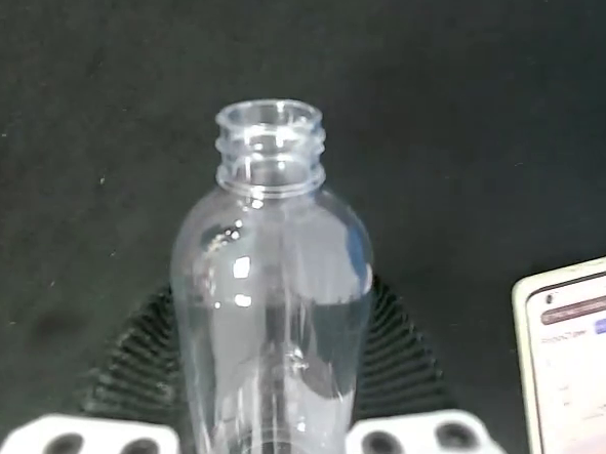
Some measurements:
Check: the spot at (426, 308) nearer than 100 mm to camera? Answer yes or no. No
Check which of the spot at (46, 53) and the spot at (433, 216) is farther from the camera. spot at (433, 216)
Depth reading at the spot at (538, 36)? In mm, please. Leave out the unit. 189
which of the spot at (370, 409) and the spot at (56, 253) does the camera see from farther away spot at (56, 253)
Need depth of the spot at (182, 155) from the camera. In mm, please. Leave out the unit. 185
What's the 3D distance the spot at (46, 53) to the spot at (56, 253)? In mm, please. Leave out the unit. 77
I'm wondering how far the spot at (426, 308) is from the spot at (182, 155). In mm, please. Leave out the unit. 126
